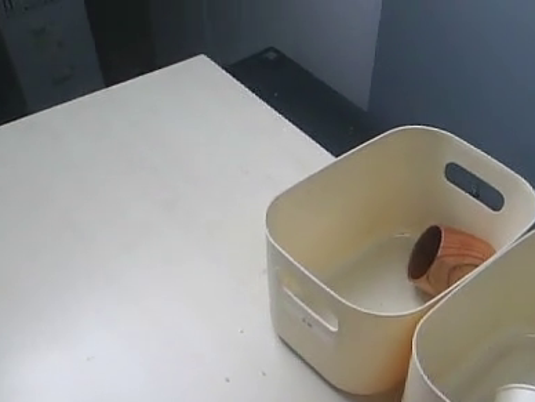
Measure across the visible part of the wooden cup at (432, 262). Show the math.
True span ≈ 7.7 cm
Opposite edges: (411, 279), (470, 234)
Span in the image = √((470 - 411)² + (279 - 234)²) = 74 px
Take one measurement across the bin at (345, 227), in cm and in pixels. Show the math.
True span ≈ 27.3 cm
Opposite edges: (291, 346), (461, 141)
Span in the image = √((461 - 291)² + (346 - 141)²) = 266 px
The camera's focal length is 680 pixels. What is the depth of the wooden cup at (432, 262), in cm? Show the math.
Depth = focal length · true span / span in the image = 680 · 7.7 / 74 = 70.8 cm
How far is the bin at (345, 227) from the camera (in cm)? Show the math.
Depth = focal length · true span / span in the image = 680 · 27.3 / 266 = 69.8 cm
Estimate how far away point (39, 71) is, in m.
1.664
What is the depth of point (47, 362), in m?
0.665
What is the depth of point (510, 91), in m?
1.039
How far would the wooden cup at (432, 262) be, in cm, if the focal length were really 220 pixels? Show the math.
Depth = focal length · true span / span in the image = 220 · 7.7 / 74 = 22.9 cm
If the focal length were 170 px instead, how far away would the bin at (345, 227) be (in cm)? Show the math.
Depth = focal length · true span / span in the image = 170 · 27.3 / 266 = 17.4 cm
